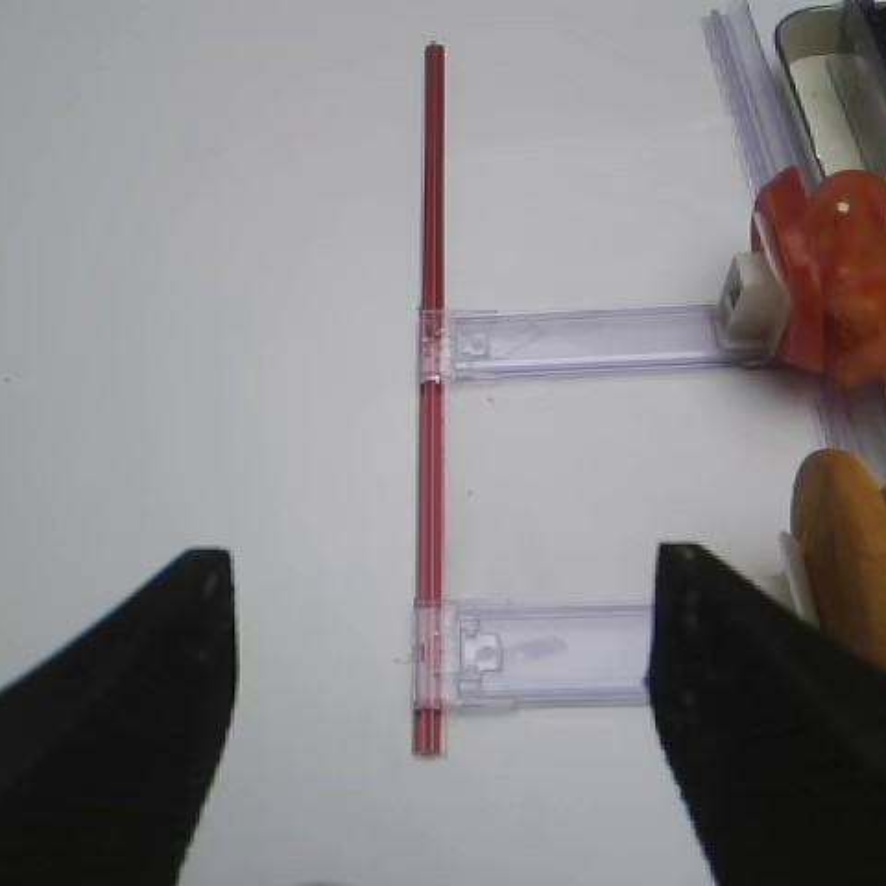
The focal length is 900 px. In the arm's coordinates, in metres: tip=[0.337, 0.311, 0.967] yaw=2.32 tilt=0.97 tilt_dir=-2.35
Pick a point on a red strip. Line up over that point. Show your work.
Red strip: pixel (429, 580)
Where the gripper would land: (476, 848)
Error right in the image ~ -0.015 m
Error up in the image ~ 0.094 m
Image right, in the arm's axes = (cos(yaw), sin(yaw)) = (cos(2.32), sin(2.32)) = (-0.681, 0.732)
Image up, in the arm's axes = (-sin(yaw), cos(yaw)) = (-0.732, -0.681)
Move = error right * image right + error up * image up = -0.015 * (-0.681, 0.732) + 0.094 * (-0.732, -0.681) = (-0.059, -0.075) m
Target = tip + move = (0.337, 0.311) + (-0.059, -0.075) = (0.278, 0.236) m
Distance to move = sqrt((-0.059)**2 + (-0.075)**2) = 0.095 m
Lined up before moving (within 0.02 m)? 0.095 >= 0.02, so no
